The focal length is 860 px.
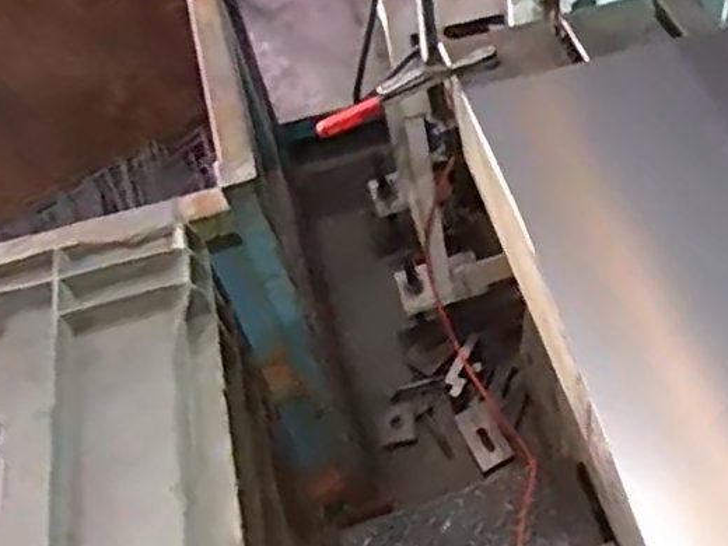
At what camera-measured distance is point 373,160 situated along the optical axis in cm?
213.2

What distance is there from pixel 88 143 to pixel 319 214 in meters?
0.549

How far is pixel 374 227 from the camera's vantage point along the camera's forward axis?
225.0 cm

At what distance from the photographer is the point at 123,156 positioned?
2141 mm

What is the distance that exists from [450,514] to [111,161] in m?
1.169

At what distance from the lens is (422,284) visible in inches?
76.83

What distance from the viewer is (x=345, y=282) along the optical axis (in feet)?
8.118

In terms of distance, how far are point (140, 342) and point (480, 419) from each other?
1.447m

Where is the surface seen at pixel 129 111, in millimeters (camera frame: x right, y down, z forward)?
(-524, -376, 2121)

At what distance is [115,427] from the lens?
0.507 m

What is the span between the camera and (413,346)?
204.6 centimetres

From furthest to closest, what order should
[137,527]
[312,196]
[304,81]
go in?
[304,81]
[312,196]
[137,527]

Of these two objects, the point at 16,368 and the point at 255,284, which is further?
the point at 255,284

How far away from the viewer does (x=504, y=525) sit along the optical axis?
1.475 meters

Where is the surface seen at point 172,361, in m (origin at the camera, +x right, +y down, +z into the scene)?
(-0.111, 0.053, 0.555)

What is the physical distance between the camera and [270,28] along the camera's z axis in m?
2.719

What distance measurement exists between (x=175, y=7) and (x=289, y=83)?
607mm

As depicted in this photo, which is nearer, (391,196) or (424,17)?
(424,17)

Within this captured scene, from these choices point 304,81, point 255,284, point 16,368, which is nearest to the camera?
point 16,368

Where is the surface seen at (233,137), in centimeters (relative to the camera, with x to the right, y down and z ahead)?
(-16.8, -18.3, 121.3)

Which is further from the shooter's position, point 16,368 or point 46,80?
point 46,80

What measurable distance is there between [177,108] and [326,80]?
750 mm

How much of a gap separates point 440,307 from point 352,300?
0.526 metres
